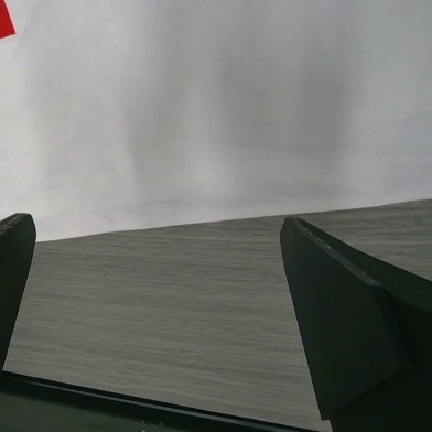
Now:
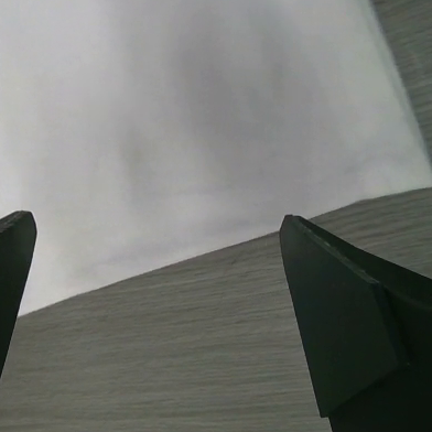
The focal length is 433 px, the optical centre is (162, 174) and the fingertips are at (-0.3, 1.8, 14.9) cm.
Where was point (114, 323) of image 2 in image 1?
[151, 266]
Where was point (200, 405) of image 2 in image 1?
[221, 362]
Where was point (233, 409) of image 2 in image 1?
[255, 372]
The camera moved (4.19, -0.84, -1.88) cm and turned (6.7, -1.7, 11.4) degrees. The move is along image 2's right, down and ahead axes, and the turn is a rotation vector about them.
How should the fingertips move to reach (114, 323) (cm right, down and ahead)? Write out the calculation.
In image 1: (151, 266)
Lens distortion: small
Corrected for the turn = (151, 266) rotated by (-6.7, 1.7, -11.4) degrees = (188, 319)
Parallax in x = 188 - 114 = 74 px
Pixels from centre = 188 - 162 = 26 px
Depth = (focal length * move right - pixels from centre * move ahead) / parallax = (433 * 4.19 - 26 * (-1.88)) / 74 = (1814.27 - (-48.88)) / 74 = 1863.15 / 74 = 25.2 cm
Right of the camera = (x - centre x) * depth / focal length = (114 - 162) * 25.2 / 433 = -2.8 cm
Down from the camera = (y - centre y) * depth / focal length = (323 - 174) * 25.2 / 433 = 8.7 cm
Offset = (right, down, depth) - fingertips = (-2.8, 8.7, 25.2) - (-0.3, 1.8, 14.9) = (-2.5, 6.9, 10.3) cm
Between the fingers? no
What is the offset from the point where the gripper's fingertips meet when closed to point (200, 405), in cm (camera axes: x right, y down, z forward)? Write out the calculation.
In image 1: (221, 362)
Lens distortion: small
Corrected for the turn = (221, 362) rotated by (-6.7, 1.7, -11.4) degrees = (282, 409)
Parallax in x = 282 - 200 = 82 px
Pixels from centre = 282 - 162 = 120 px
Depth = (focal length * move right - pixels from centre * move ahead) / parallax = (433 * 4.19 - 120 * (-1.88)) / 82 = (1814.27 - (-225.6)) / 82 = 2039.87 / 82 = 24.9 cm
Right of the camera = (x - centre x) * depth / focal length = (200 - 162) * 24.9 / 433 = 2.2 cm
Down from the camera = (y - centre y) * depth / focal length = (405 - 174) * 24.9 / 433 = 13.3 cm
Offset = (right, down, depth) - fingertips = (2.2, 13.3, 24.9) - (-0.3, 1.8, 14.9) = (2.5, 11.5, 10.0) cm
Between the fingers? no
